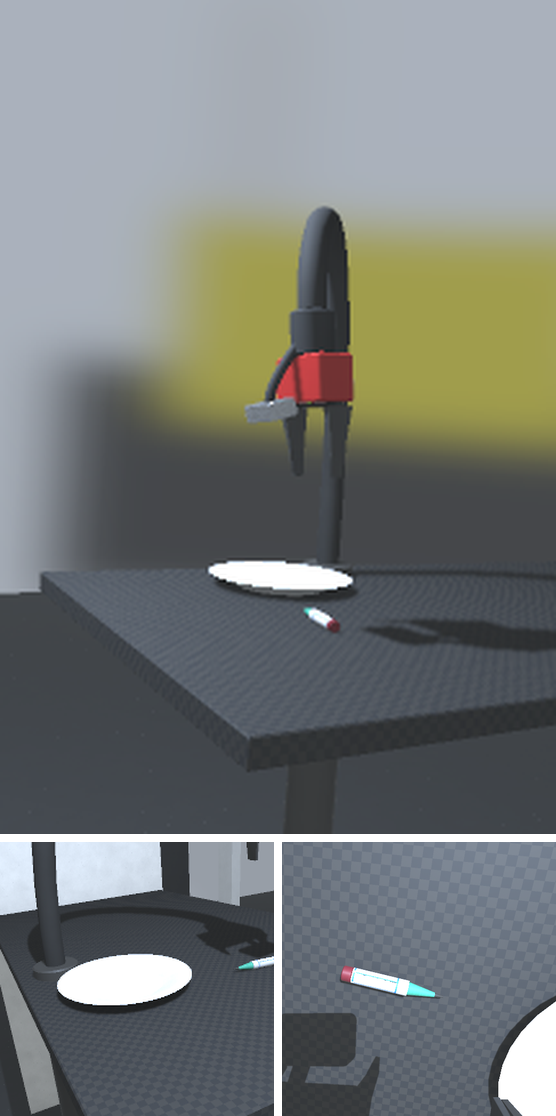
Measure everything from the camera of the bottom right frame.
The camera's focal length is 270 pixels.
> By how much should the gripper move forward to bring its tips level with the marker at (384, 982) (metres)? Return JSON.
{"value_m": 0.183}
